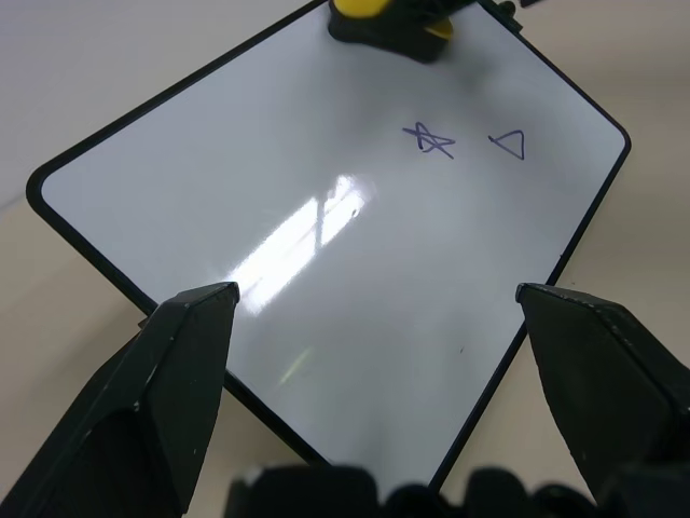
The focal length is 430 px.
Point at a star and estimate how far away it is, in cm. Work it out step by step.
Pixel: (431, 139)
Edges: (405, 128), (448, 151)
Apparent size = √((448 − 405)² + (151 − 128)²) = 49 px
Real size ≈ 2.6 cm
Distance from the camera = focal length × real size ÷ apparent size = 430 × 2.6 ÷ 49 = 22.8 cm
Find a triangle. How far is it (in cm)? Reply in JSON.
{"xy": [507, 144], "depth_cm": 24.2}
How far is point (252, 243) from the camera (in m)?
0.18
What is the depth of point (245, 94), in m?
0.20
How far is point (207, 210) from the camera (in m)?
0.17
